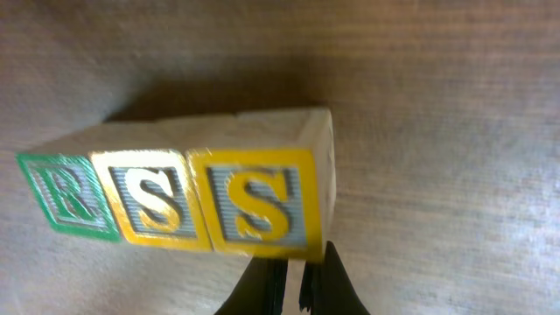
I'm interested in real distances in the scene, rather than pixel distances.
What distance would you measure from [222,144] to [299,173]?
0.019 m

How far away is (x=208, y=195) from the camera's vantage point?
69mm

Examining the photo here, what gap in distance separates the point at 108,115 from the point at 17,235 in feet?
0.402

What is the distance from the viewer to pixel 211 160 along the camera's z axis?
6.4 cm

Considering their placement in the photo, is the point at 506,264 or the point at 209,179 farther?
the point at 506,264

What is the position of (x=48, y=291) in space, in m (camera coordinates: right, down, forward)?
(-0.150, 0.088, 0.185)

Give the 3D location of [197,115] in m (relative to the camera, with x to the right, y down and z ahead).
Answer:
(-0.027, -0.014, 0.096)

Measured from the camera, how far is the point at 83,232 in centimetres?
9.0

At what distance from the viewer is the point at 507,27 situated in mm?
64

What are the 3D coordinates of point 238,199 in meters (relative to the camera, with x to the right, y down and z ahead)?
(-0.009, 0.010, 0.067)

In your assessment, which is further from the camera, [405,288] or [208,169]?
[405,288]

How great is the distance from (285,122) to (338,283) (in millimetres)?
41

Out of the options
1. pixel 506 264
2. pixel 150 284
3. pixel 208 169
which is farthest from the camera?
pixel 150 284

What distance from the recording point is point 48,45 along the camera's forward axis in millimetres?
102

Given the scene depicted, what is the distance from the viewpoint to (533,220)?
8.0 cm

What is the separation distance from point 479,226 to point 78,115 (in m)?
0.148

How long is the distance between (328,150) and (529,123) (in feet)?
0.165

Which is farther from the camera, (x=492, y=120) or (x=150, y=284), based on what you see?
(x=150, y=284)

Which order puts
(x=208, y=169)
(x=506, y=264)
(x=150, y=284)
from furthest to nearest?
(x=150, y=284) → (x=506, y=264) → (x=208, y=169)

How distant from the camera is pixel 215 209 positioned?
0.070 m

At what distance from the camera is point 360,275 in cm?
10.6

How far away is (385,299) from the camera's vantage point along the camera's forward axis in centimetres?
10.7

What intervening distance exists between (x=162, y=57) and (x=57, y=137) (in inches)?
2.71
